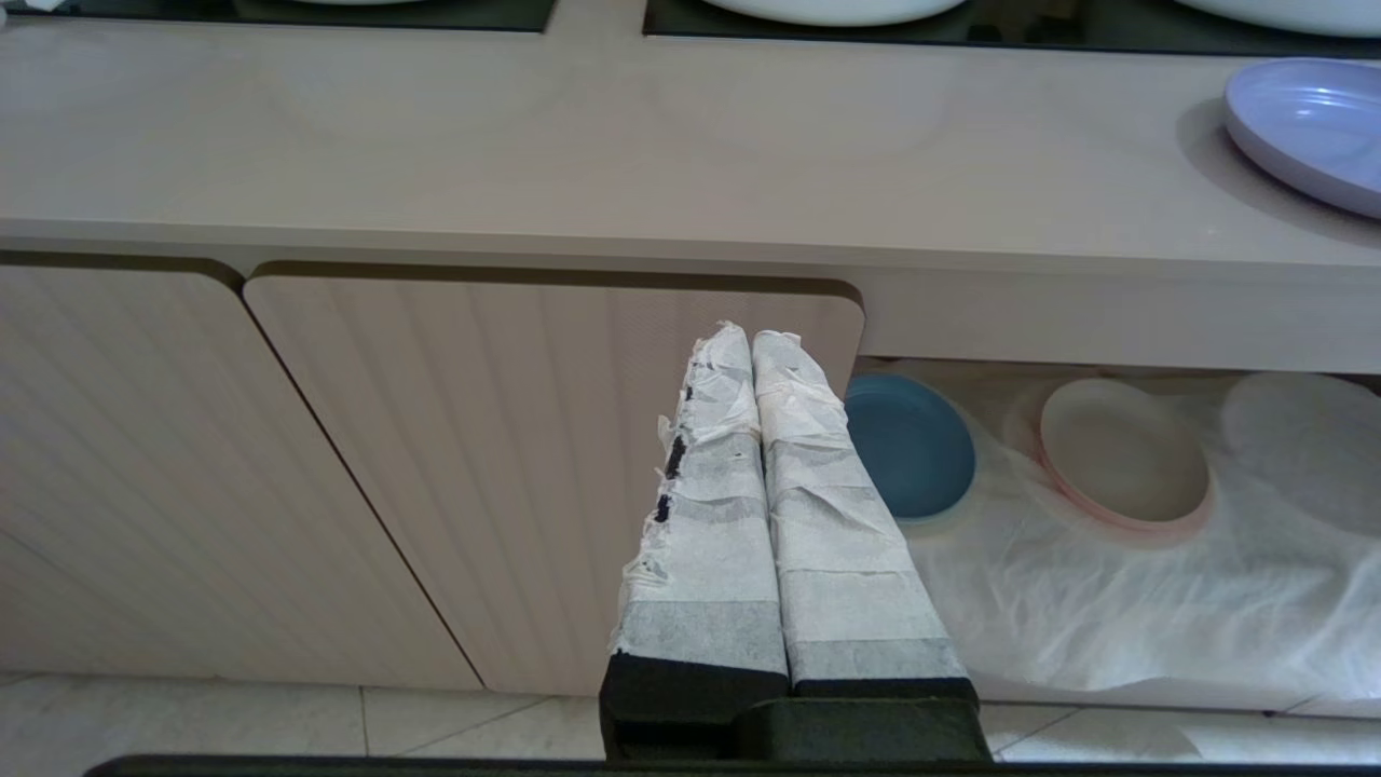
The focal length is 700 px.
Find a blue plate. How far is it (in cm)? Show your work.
Location: (908, 430)
Endpoints: (879, 374), (946, 509)
Size in pixels = √((946 − 879)² + (509 − 374)²) = 151 px
Real size ≈ 17.9 cm
Depth = focal length × real size / size in pixels = 700 × 17.9 / 151 = 83.0 cm
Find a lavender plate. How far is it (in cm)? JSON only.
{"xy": [1301, 100], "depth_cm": 52.8}
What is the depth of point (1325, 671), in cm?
77.7
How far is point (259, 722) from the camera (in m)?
1.081
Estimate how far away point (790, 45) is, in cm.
57.9
